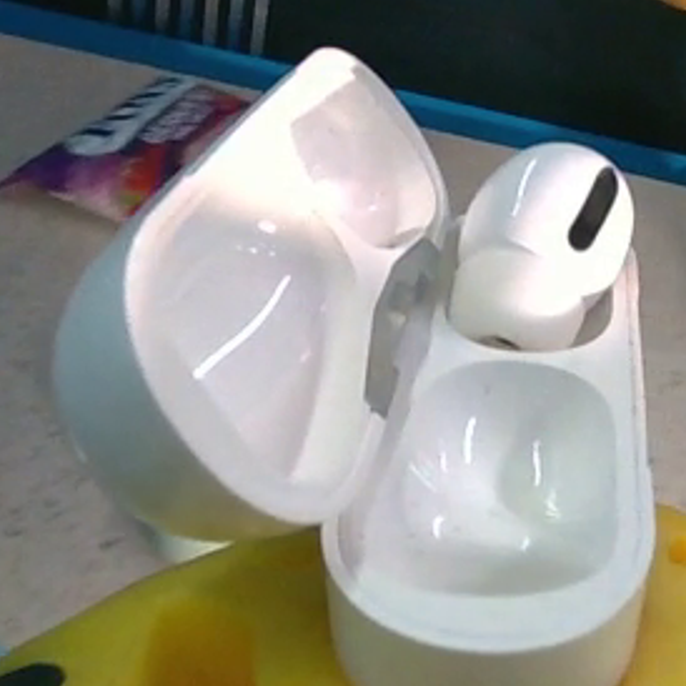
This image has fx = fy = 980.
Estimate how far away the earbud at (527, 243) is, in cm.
9.4
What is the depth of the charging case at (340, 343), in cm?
6.1
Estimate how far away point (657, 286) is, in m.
0.559
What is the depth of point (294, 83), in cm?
8.5
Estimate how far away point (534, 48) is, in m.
0.723
